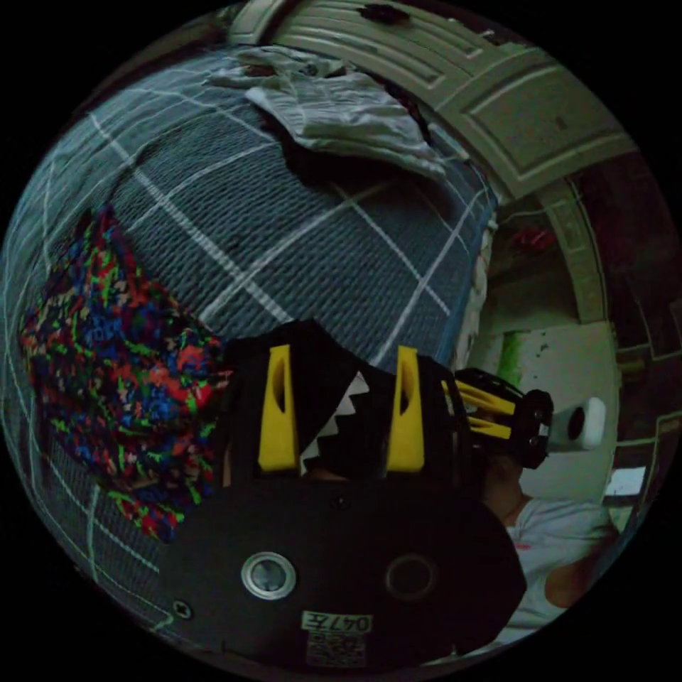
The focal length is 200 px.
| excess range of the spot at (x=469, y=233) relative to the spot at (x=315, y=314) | 18.9 cm |
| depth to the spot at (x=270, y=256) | 20.0 cm |
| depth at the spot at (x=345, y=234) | 24.4 cm |
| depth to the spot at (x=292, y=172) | 21.6 cm |
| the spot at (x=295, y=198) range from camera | 21.7 cm |
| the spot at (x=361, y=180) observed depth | 26.5 cm |
